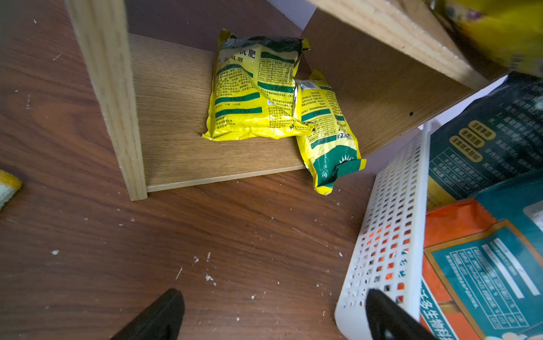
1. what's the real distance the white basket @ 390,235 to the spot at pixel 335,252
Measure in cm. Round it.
7 centimeters.
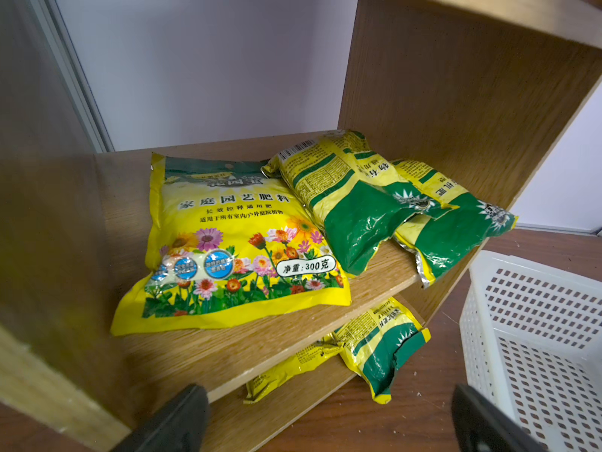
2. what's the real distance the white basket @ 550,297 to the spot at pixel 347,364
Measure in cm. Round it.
30 centimeters.
